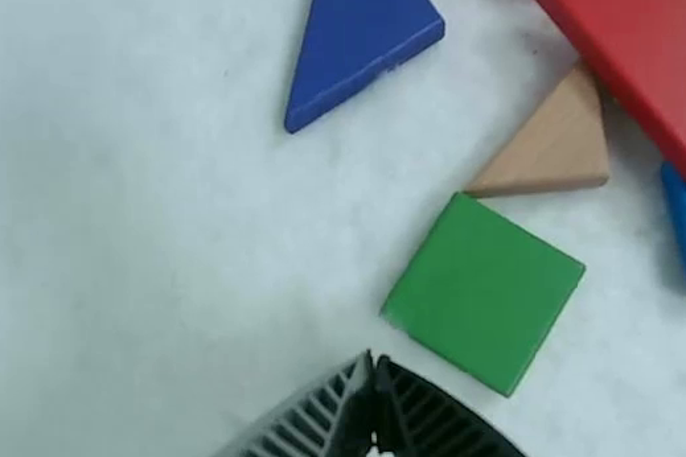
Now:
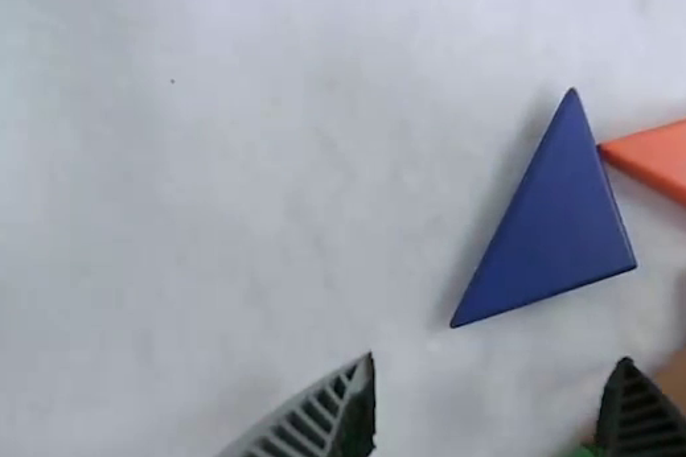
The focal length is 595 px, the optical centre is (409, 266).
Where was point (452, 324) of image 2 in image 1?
[289, 129]
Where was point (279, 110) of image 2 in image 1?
[92, 2]
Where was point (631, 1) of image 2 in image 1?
out of view
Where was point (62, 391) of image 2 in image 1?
out of view
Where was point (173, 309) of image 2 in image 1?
[26, 206]
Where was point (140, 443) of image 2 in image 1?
[17, 342]
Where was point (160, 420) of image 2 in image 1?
[32, 315]
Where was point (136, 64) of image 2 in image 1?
out of view
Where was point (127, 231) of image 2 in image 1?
out of view
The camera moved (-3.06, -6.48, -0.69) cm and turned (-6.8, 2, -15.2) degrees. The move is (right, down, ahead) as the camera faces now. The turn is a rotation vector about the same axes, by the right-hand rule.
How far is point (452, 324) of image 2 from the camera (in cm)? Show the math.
Match in image 1: (289, 129)
Lens distortion: small
With the camera's turn undone = (289, 129) rotated by (6.8, -2, 15.2) degrees = (314, 21)
Disparity in y = 21 - 324 = -303 px
Pixels from centre = 21 - 266 = -245 px
Depth = (focal length * move down - pixels from centre * move ahead) / disparity = (595 * (-6.48) - (-245) * (-0.69)) / (-303) = (-3855.6 - 169.05) / (-303) = -4024.65 / (-303) = 13.3 cm
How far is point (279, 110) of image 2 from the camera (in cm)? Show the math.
Match in image 1: (92, 2)
Lens distortion: small
With the camera's turn undone = (92, 2) rotated by (6.8, -2, 15.2) degrees = (139, -179)
Disparity in y = -179 - 110 = -289 px
Pixels from centre = -179 - 266 = -445 px
Depth = (focal length * move down - pixels from centre * move ahead) / disparity = (595 * (-6.48) - (-445) * (-0.69)) / (-289) = (-3855.6 - 307.05) / (-289) = -4162.65 / (-289) = 14.4 cm
